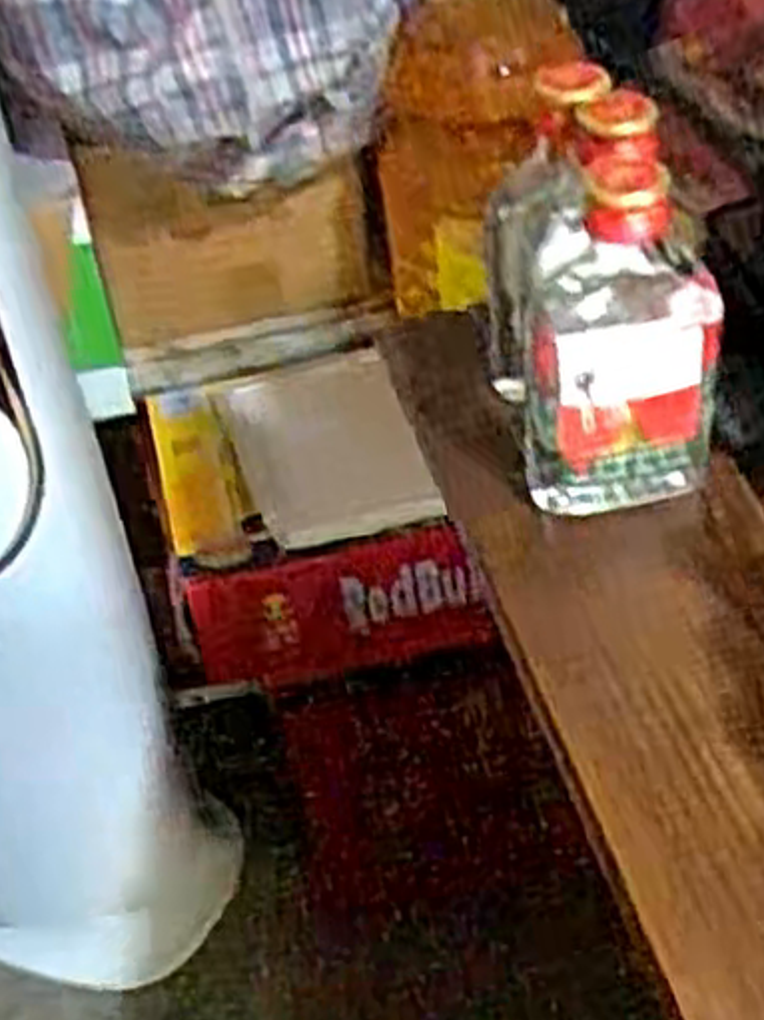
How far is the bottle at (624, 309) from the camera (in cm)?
48.7
